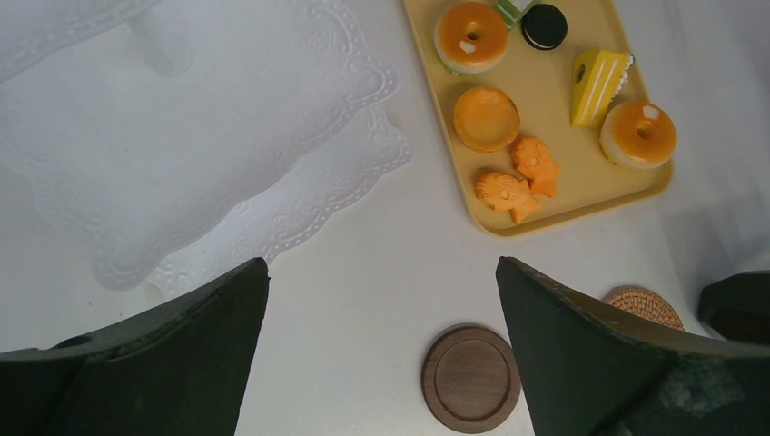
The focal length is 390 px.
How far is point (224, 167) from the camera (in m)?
0.222
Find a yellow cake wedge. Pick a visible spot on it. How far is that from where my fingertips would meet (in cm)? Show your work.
Where the fingertips would meet: pixel (382, 266), depth ~ 14.9 cm
Yellow cake wedge: pixel (600, 87), depth ~ 37.6 cm
Forward = object depth - fingertip depth = 37.6 - 14.9 = 22.7 cm
Right of the fingertips ~ 20.9 cm
Down from the fingertips ~ -14.6 cm
Distance = sqrt(forward**2 + right**2 + down**2) = sqrt(22.7**2 + 20.9**2 + (-14.6)**2) = 34.1 cm
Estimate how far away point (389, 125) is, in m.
0.366
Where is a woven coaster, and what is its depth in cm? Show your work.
Pixel: (643, 305)
Opposite edges: (611, 290), (679, 317)
Span in the image = sqrt((679 - 611)**2 + (317 - 290)**2) = 73 px
True span ~ 7.3 cm
Distance = focal length * true span / span in the image = 390 * 7.3 / 73 = 39.0 cm
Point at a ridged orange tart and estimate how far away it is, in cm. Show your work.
Pixel: (485, 118)
Opposite edges: (452, 118), (519, 118)
Span in the image = 519 - 452 = 67 px
True span ~ 6.3 cm
Distance = focal length * true span / span in the image = 390 * 6.3 / 67 = 36.7 cm
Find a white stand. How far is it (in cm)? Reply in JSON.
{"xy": [182, 153], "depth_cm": 22.0}
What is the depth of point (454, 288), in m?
0.358
